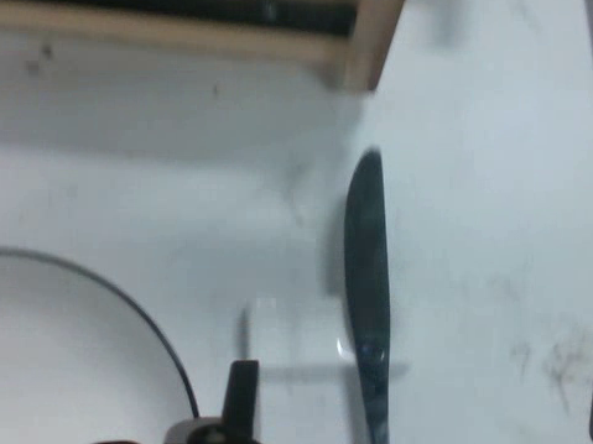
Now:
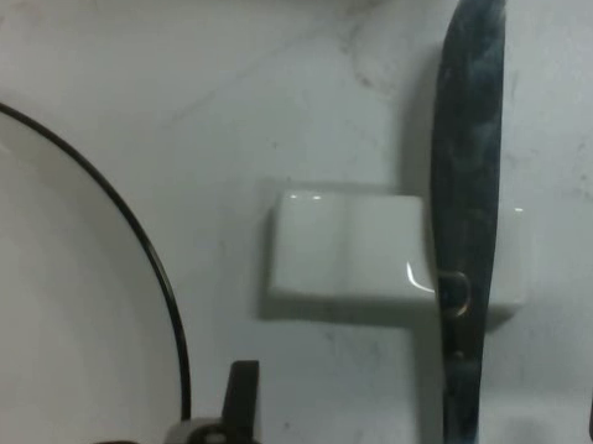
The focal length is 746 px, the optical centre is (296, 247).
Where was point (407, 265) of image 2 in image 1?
[337, 341]
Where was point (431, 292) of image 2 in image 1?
[353, 358]
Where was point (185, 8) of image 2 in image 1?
[176, 181]
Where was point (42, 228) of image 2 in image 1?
[92, 338]
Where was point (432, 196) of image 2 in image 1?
[347, 296]
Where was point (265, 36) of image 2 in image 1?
[231, 196]
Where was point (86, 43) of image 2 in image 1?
[111, 210]
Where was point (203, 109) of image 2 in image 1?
[194, 248]
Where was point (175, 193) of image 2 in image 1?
[179, 306]
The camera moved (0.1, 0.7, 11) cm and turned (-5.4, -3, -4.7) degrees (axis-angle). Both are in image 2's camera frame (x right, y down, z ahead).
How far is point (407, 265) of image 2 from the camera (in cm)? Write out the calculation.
Match in image 1: (337, 341)
Lens distortion: small
Corrected for the turn = (337, 341) rotated by (5.4, 3, 4.7) degrees = (371, 275)
Shift in x = 371 - 407 = -36 px
Pixels from centre = 371 - 296 = 75 px
Depth = (focal length × move right - pixels from centre × move ahead) / shift = (746 × 0.1 - 75 × 11) / (-36) = (74.6 - 825) / (-36) = -750.4 / (-36) = 20.8 cm
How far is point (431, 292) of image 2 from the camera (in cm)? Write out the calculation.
Match in image 1: (353, 358)
Lens distortion: small
Corrected for the turn = (353, 358) rotated by (5.4, 3, 4.7) degrees = (385, 293)
Shift in x = 385 - 431 = -46 px
Pixels from centre = 385 - 296 = 89 px
Depth = (focal length × move right - pixels from centre × move ahead) / shift = (746 × 0.1 - 89 × 11) / (-46) = (74.6 - 979) / (-46) = -904.4 / (-46) = 19.7 cm
